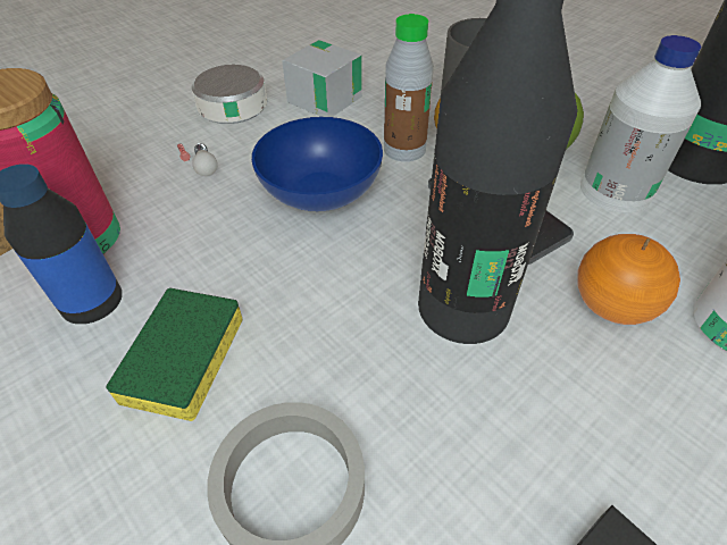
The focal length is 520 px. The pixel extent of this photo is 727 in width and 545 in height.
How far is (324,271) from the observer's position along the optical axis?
462 mm

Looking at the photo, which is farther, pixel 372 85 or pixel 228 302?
pixel 372 85

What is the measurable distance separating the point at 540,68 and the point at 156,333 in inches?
12.20

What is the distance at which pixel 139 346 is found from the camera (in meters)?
0.38

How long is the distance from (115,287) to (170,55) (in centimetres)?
44.8

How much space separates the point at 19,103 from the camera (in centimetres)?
36.4

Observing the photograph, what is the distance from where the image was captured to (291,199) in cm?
47.1

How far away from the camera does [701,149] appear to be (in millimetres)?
516

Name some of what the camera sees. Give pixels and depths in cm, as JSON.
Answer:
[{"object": "box", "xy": [323, 78], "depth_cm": 58.7}, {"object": "bulb", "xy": [203, 160], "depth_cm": 53.5}, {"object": "bottle", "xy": [57, 246], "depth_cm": 36.8}]

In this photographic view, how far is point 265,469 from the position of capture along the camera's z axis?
346 millimetres

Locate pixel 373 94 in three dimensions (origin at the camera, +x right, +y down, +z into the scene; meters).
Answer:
(0.012, -0.224, 0.662)

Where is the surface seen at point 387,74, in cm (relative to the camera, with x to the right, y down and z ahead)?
(2.4, -19.2, 50.8)

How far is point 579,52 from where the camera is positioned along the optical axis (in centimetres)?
73.2

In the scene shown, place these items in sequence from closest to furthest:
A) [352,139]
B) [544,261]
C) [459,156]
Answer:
[459,156], [544,261], [352,139]

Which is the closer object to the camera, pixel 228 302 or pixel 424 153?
pixel 228 302

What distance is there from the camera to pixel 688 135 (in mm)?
518

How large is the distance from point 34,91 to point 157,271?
166 millimetres

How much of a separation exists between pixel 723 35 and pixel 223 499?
546 millimetres
